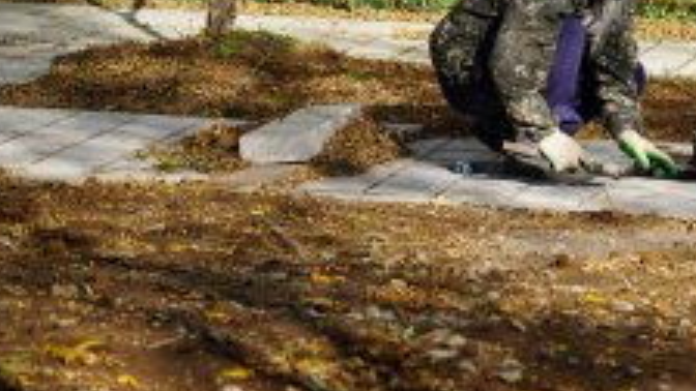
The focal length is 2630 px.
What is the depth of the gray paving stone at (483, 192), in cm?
1022.7
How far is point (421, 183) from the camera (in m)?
10.477
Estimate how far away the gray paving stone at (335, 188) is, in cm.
1031.2
